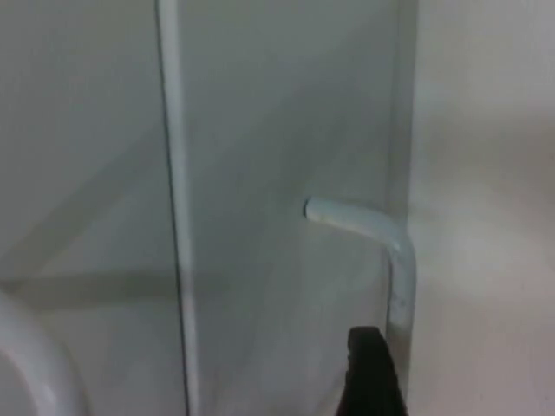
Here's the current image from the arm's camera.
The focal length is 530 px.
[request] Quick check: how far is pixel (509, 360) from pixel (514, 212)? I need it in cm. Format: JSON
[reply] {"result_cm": 4.6}
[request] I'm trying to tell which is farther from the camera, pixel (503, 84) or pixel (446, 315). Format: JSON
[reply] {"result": "pixel (446, 315)"}
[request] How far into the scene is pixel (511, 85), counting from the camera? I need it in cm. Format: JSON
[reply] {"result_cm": 14.8}
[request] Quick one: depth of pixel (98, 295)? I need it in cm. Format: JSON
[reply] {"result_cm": 10.1}
